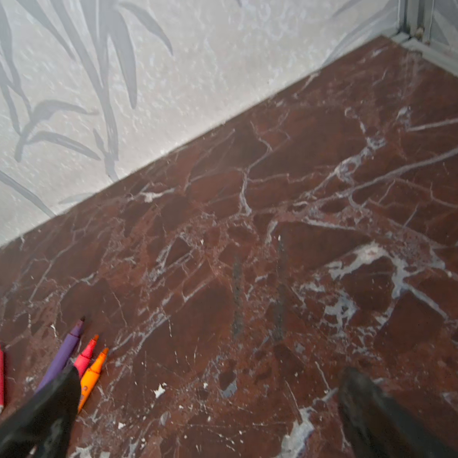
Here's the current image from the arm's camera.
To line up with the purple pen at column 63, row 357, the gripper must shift left.
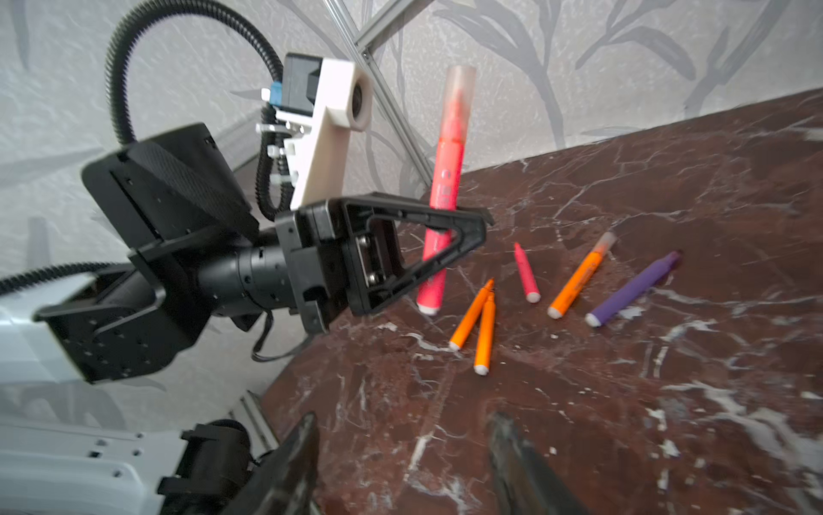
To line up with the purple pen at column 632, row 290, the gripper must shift right.
